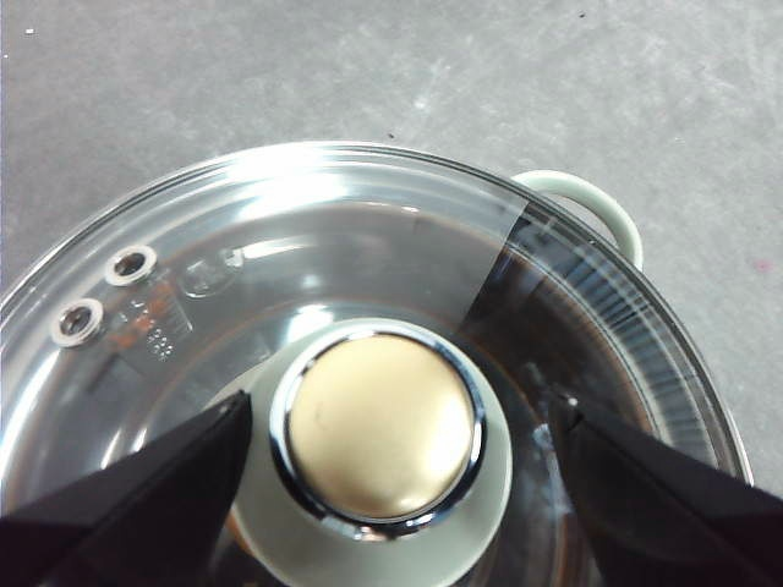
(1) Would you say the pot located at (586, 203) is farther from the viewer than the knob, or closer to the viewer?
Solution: Farther
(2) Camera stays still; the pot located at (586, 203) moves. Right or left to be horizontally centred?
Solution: Left
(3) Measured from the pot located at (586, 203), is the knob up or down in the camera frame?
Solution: Down
